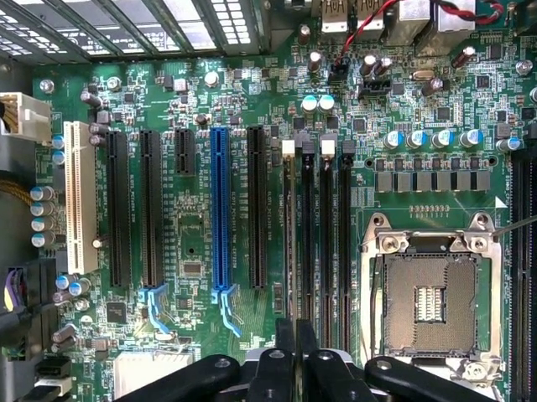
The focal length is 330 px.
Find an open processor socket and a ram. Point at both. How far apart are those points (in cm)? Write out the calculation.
Open processor socket: pixel (432, 296), depth ≈ 18.4 cm
Ram: pixel (290, 242), depth ≈ 18.7 cm
Difference across the image ≈ 8.5 cm
Depth difference = 18.7 - 18.4 = 0.3 cm
Total distance = √(difference across the image² + depth difference²) = √(8.5² + 0.3²) = 8.5 cm
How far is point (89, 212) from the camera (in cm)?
19.0
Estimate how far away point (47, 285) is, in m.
0.190
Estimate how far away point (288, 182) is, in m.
0.186
